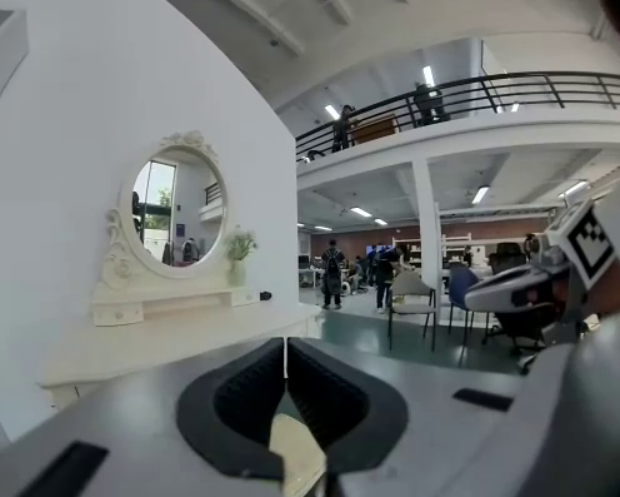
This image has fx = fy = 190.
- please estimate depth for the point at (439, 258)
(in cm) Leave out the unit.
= 240.4
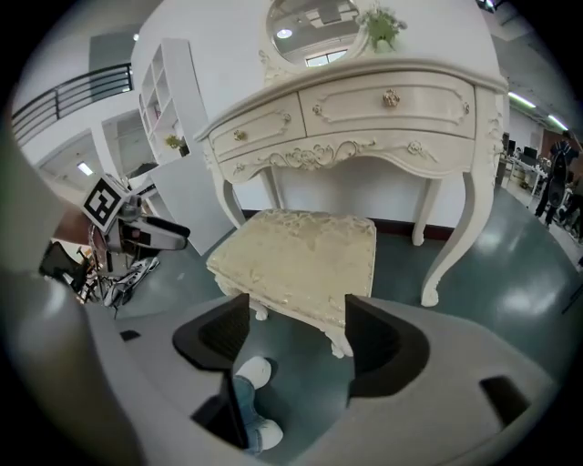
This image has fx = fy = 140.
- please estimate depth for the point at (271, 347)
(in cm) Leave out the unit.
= 47.0
